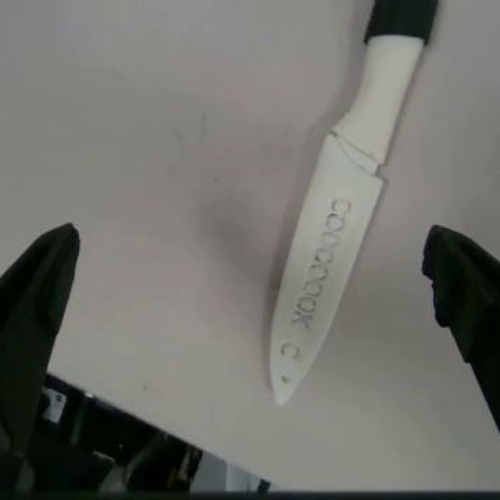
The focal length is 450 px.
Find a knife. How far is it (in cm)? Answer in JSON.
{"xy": [346, 185], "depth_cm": 17.7}
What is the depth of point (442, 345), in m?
0.19
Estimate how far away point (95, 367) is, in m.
0.21
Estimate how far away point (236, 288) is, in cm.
19.3
